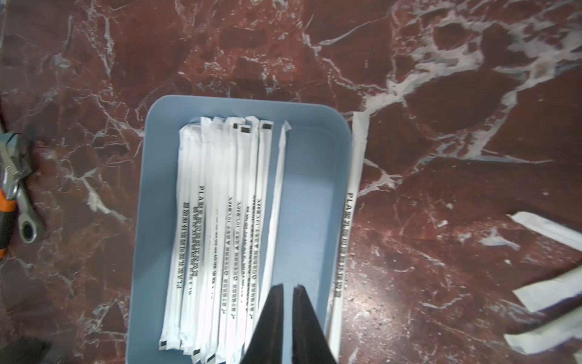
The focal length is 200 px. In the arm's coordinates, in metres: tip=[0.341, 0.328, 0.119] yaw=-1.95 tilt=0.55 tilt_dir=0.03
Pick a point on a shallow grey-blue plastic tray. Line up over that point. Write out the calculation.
Shallow grey-blue plastic tray: pixel (318, 137)
Going straight down, the gripper lands at: (312, 239)
Error right in the picture ≈ 0.006 m
Error up in the picture ≈ 0.092 m
Picture right, in the arm's axes = (cos(yaw), sin(yaw)) = (cos(-1.95), sin(-1.95)) = (-0.370, -0.929)
Picture up, in the arm's axes = (-sin(yaw), cos(yaw)) = (0.929, -0.370)
Move = error right * picture right + error up * picture up = 0.006 * (-0.370, -0.929) + 0.092 * (0.929, -0.370) = (0.083, -0.040) m
Target = tip + move = (0.341, 0.328) + (0.083, -0.040) = (0.424, 0.288) m
Distance to move = sqrt(0.083^2 + (-0.040)^2) = 0.092 m
Lined up already (within 0.02 m)? 0.092 >= 0.02, so no
